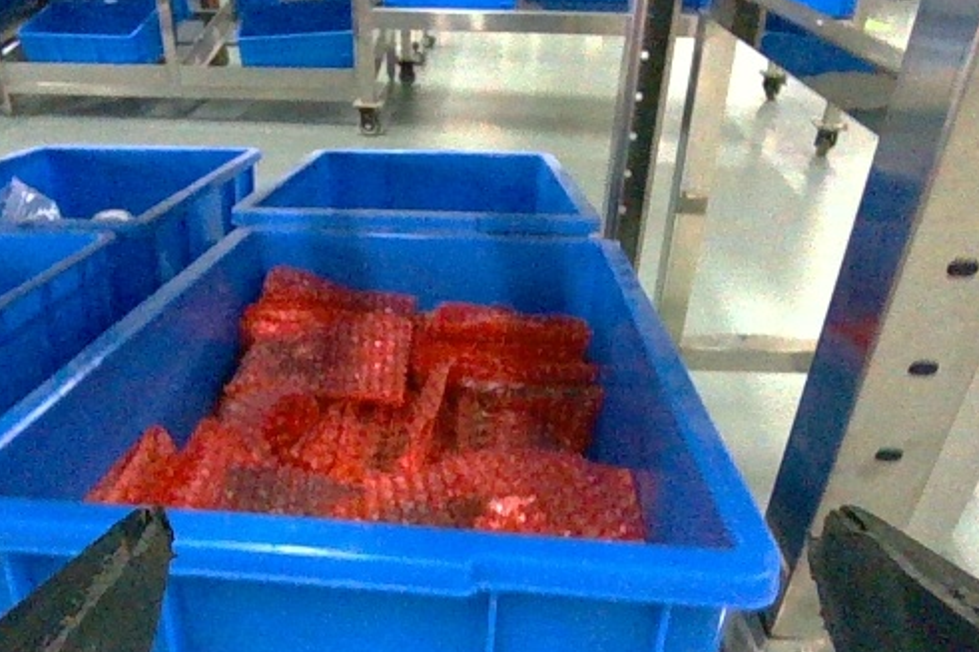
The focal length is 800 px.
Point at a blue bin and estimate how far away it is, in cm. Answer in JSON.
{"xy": [367, 192], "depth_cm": 119.4}
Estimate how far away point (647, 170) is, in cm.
99.0
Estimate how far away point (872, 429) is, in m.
0.387
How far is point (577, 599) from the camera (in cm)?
30.3
